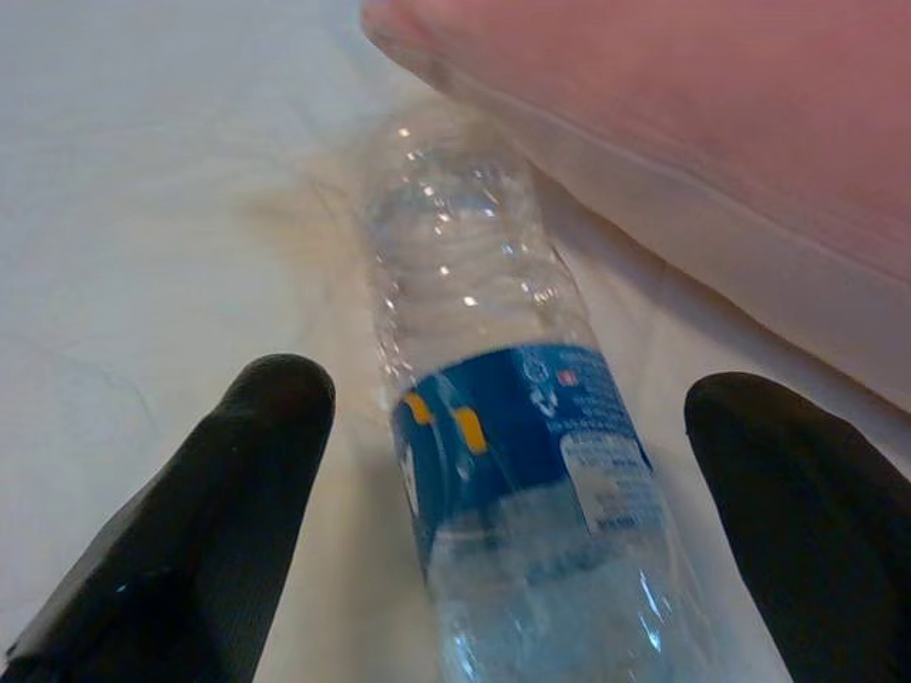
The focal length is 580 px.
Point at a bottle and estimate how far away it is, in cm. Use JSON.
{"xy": [551, 561], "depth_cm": 11.6}
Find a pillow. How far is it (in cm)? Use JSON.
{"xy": [735, 131], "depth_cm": 13.0}
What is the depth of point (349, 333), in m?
0.201
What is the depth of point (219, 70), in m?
0.269
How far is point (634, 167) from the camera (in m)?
0.151
